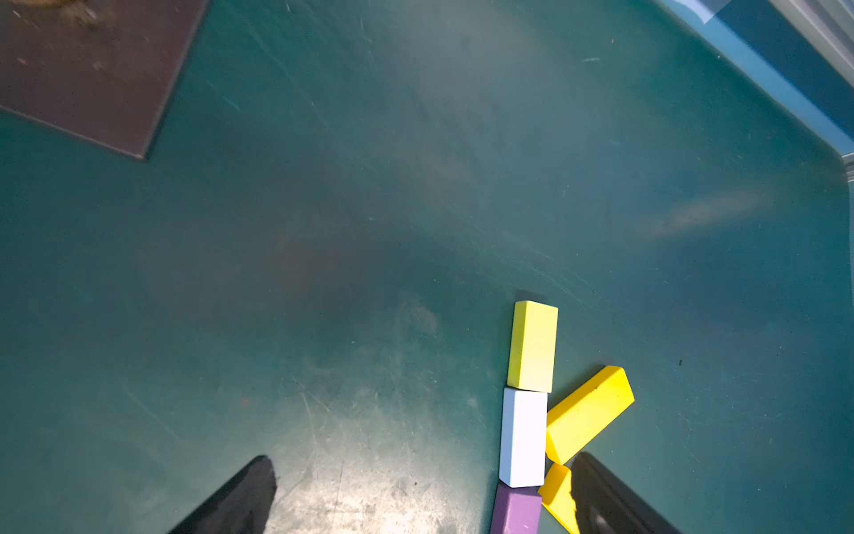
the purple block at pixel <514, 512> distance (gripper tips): 14.9 centimetres.
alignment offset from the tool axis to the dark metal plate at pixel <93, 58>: Left by 16.5 centimetres, up by 11.5 centimetres.
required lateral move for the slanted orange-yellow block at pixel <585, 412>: Right.
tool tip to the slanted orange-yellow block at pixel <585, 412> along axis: 9.9 centimetres.
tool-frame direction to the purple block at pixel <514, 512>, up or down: Down.
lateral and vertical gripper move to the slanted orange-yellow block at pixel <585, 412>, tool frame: Right by 12.4 centimetres, down by 9.6 centimetres.
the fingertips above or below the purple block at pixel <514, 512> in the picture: Above.
